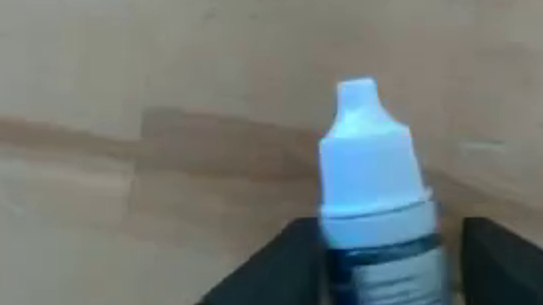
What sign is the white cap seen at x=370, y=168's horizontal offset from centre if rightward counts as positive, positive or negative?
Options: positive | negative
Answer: positive
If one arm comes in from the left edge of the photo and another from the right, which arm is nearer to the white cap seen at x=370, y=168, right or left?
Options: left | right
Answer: right
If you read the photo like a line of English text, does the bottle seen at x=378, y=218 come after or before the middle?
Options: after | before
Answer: after
